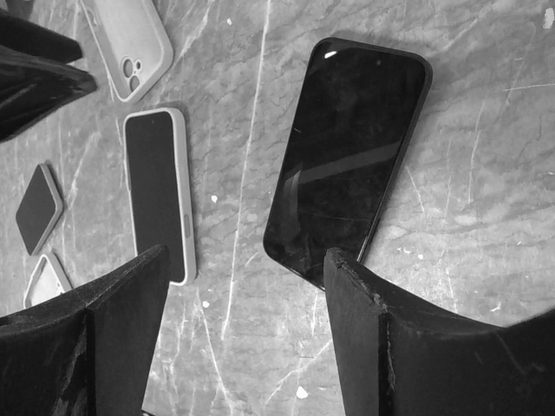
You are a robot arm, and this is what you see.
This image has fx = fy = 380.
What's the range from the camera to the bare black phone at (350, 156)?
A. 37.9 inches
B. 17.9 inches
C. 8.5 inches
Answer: C
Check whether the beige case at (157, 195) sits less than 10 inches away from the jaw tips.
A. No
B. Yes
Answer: B
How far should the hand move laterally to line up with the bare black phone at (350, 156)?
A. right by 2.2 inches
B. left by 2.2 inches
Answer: A
